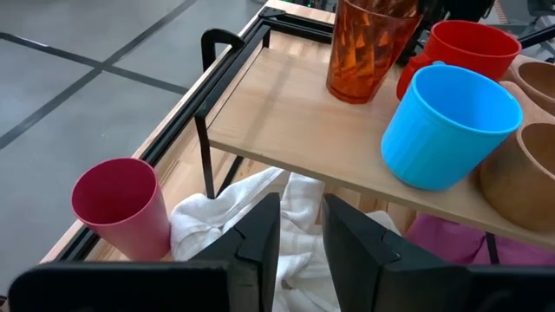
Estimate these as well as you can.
Tell me if the tool tip is pointed at the tumbler at (x=368, y=48) with no more than 50 millimeters of miss.
A. Yes
B. No
Answer:
B
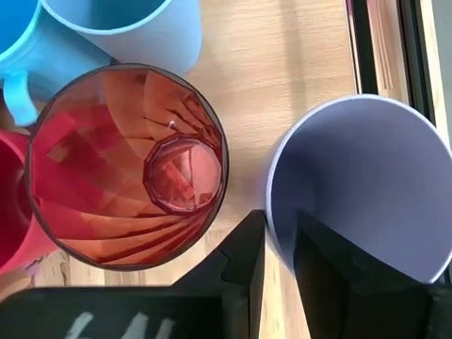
Tell me if the tool tip is pointed at the tall lavender plastic tumbler at (x=366, y=188) with no more than 30 millimeters of miss.
A. Yes
B. No
Answer:
B
